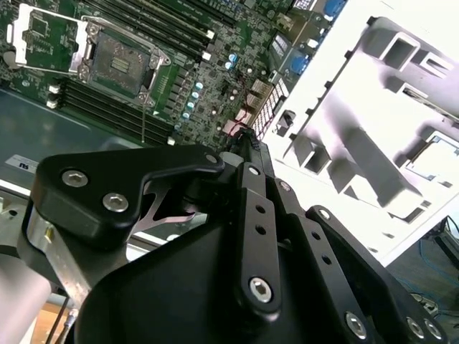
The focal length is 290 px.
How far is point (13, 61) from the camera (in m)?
0.323
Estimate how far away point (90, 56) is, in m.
0.317
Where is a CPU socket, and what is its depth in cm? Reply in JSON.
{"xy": [118, 61], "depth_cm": 32.2}
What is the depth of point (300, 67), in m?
0.204
